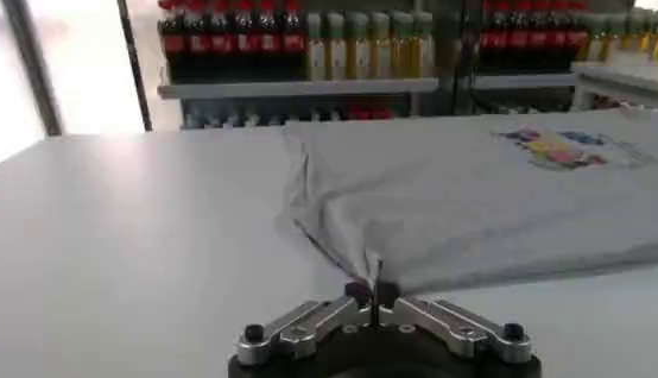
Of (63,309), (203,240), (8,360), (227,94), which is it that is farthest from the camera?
(227,94)

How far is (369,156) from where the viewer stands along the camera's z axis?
43.1 centimetres

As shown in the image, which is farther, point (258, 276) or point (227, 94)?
point (227, 94)

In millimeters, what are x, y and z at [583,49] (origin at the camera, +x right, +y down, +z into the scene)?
(897, -491, 1333)

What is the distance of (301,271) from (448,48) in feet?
3.834

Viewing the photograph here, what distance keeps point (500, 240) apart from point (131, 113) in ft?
6.417

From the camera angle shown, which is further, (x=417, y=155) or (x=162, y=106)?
(x=162, y=106)

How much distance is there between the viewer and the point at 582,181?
36.2cm

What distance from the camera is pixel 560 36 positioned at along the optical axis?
51.04 inches

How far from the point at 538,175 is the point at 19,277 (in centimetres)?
42.1

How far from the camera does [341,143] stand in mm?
470

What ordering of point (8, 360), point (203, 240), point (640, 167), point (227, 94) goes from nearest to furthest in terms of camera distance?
point (8, 360) → point (203, 240) → point (640, 167) → point (227, 94)

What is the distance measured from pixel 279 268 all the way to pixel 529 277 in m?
0.155

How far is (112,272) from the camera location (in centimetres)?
24.6

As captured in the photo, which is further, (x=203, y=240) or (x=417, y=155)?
(x=417, y=155)

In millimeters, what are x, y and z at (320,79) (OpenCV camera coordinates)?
(-27, -352, 1267)

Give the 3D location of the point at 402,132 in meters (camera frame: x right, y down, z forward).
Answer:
(0.095, -0.073, 0.506)

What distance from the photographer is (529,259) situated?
24.8 cm

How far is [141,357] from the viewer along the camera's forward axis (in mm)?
186

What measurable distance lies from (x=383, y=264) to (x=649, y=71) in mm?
1182

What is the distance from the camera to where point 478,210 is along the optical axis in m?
0.312

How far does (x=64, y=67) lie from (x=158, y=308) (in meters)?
1.981

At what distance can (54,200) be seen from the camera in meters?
0.344
